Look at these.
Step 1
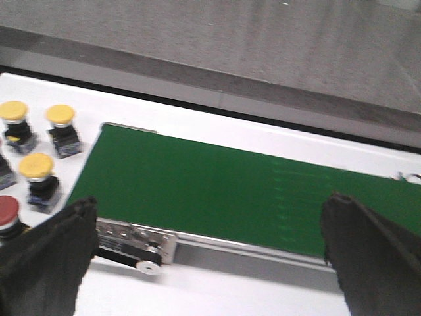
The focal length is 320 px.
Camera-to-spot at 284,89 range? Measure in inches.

22.5

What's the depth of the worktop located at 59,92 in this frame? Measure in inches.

23.6

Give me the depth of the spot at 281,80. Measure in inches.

22.7

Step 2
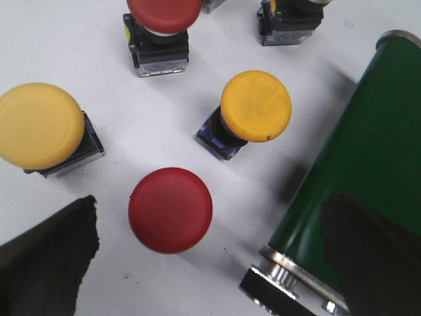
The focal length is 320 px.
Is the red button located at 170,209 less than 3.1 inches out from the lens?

No.

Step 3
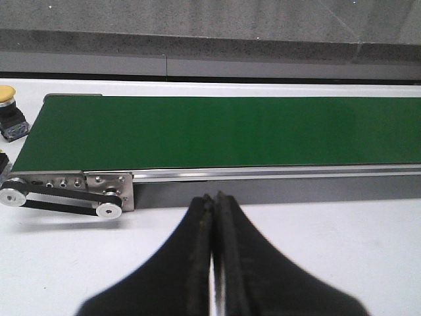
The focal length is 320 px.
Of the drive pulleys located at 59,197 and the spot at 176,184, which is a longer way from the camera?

spot at 176,184

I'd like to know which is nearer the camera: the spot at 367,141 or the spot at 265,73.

spot at 367,141

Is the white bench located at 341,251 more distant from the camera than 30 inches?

No.

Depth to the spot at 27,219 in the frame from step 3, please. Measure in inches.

15.1

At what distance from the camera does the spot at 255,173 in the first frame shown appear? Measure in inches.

17.3

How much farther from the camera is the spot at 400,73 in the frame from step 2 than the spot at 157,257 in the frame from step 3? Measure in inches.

4.6

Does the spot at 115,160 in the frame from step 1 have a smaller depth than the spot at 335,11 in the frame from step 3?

Yes.

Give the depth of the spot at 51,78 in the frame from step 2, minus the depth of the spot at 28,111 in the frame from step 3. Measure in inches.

-12.6

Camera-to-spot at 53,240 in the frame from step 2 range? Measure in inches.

3.0

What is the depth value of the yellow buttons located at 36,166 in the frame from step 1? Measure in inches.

15.1

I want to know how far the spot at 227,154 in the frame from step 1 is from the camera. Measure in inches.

18.0

